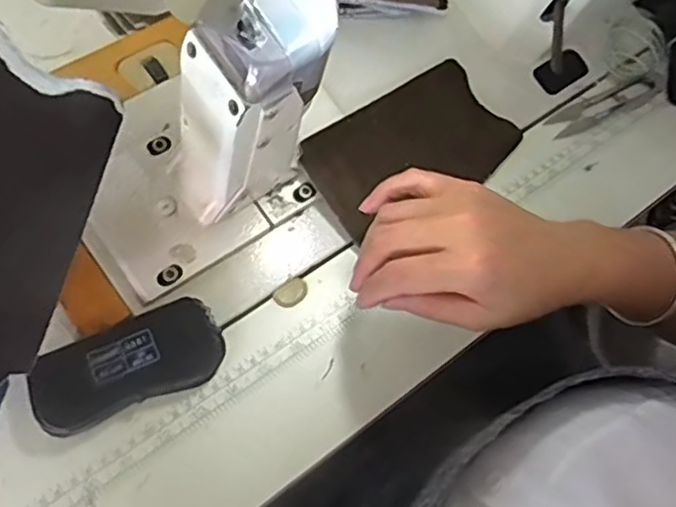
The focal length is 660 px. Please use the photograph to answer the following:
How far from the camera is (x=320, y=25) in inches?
12.70

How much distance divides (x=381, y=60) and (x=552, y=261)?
0.797 ft

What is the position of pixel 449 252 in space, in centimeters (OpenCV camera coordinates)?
(6.1, -0.1, 36.1)

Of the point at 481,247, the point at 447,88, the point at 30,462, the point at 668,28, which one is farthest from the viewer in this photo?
the point at 668,28

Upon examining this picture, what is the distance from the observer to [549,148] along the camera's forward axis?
21.31 inches

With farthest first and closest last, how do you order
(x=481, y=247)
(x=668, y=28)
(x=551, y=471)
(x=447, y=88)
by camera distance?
(x=668, y=28), (x=447, y=88), (x=481, y=247), (x=551, y=471)

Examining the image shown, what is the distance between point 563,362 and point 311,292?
252 millimetres

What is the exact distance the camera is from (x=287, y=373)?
44.5 centimetres

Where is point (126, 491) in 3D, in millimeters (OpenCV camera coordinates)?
(-129, 145, 404)

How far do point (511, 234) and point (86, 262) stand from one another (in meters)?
0.28

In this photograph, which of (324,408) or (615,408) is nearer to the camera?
(615,408)

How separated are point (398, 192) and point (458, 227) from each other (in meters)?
0.06

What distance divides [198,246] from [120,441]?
0.14 metres

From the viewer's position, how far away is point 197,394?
43.1 cm

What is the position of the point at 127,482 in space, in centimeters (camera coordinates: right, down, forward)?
(-12.9, 14.1, 40.6)

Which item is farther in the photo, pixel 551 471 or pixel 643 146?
pixel 643 146

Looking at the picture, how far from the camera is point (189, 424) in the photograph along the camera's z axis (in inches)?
16.61

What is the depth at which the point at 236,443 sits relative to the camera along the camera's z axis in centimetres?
42.2

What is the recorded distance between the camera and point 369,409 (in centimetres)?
44.1

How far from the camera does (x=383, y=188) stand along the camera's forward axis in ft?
1.34

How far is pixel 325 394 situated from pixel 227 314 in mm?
86

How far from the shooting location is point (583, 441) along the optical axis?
0.32 meters

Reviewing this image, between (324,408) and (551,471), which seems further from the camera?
(324,408)
